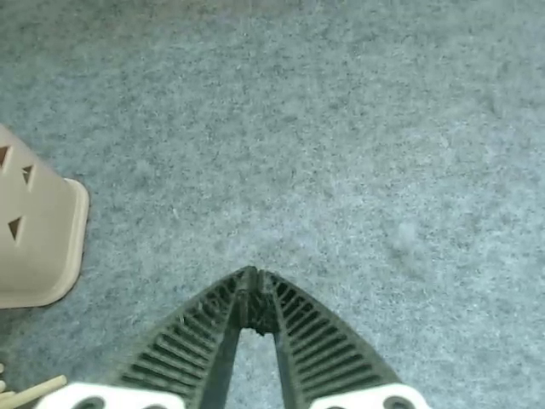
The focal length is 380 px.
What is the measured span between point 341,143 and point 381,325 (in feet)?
0.34

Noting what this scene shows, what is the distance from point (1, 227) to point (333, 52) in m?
0.21

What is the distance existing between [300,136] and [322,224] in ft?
0.19

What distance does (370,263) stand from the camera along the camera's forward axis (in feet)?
0.63

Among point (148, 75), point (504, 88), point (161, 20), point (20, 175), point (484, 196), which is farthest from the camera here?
point (161, 20)

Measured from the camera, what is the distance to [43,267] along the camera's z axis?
180 mm

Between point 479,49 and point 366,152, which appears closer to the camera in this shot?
point 366,152

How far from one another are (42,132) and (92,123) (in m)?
0.03

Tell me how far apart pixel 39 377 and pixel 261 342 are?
10.6 centimetres

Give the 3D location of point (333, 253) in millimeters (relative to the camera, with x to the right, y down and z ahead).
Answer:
(26, 25, 195)

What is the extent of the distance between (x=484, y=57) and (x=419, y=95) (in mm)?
52

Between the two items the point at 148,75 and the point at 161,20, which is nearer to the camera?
the point at 148,75

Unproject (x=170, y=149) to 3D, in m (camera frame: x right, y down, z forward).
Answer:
(-0.067, -0.033, 0.230)

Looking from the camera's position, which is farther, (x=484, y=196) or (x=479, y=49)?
(x=479, y=49)

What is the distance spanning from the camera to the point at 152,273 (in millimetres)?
198

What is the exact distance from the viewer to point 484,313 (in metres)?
0.18

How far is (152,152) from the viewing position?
0.23m

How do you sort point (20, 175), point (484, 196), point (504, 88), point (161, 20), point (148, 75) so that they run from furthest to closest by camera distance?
1. point (161, 20)
2. point (148, 75)
3. point (504, 88)
4. point (484, 196)
5. point (20, 175)

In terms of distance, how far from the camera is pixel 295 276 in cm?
19.1

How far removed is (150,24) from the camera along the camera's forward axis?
279 millimetres

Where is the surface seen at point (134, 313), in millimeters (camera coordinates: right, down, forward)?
(-72, 54, 189)

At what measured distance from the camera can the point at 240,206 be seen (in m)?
0.21

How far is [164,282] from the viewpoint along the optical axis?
0.640 feet
